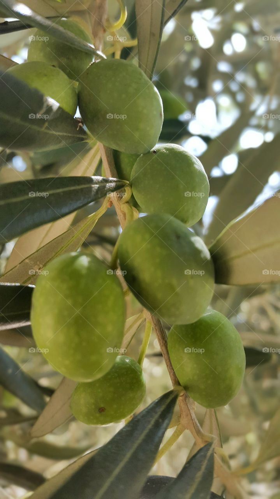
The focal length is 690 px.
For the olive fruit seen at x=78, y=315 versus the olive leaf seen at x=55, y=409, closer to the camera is the olive fruit.
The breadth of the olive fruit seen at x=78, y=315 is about 1.7 cm.
